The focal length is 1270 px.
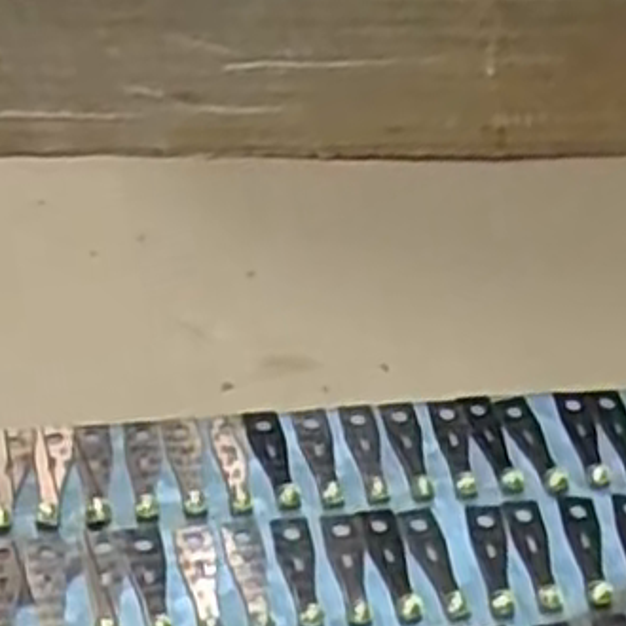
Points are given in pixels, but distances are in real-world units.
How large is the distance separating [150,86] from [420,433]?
188mm

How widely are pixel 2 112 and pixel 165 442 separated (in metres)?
0.179

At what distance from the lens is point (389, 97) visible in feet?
1.580

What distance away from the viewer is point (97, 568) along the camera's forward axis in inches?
12.05

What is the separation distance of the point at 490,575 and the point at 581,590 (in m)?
0.023

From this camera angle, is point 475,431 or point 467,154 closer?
point 475,431

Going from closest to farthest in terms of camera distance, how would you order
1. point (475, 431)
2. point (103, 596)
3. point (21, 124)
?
1. point (103, 596)
2. point (475, 431)
3. point (21, 124)

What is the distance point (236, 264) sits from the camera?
0.433 m

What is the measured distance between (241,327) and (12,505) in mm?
114

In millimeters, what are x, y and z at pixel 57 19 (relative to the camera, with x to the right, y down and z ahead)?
(-92, -105, 462)

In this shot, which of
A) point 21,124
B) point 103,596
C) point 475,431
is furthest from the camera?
point 21,124

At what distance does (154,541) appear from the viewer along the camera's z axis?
1.019 ft

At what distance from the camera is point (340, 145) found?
1.591 feet

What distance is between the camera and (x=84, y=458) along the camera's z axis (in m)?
0.330

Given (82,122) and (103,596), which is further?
(82,122)

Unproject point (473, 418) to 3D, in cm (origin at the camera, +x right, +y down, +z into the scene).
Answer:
(4.5, 3.0, 35.5)

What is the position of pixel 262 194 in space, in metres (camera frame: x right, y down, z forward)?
(-0.019, -0.043, 0.469)

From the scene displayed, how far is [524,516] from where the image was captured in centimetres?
33.0

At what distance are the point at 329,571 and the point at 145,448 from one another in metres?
0.061

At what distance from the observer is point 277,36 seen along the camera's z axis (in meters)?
0.474

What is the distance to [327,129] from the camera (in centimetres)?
48.3

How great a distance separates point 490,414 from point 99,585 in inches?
4.73
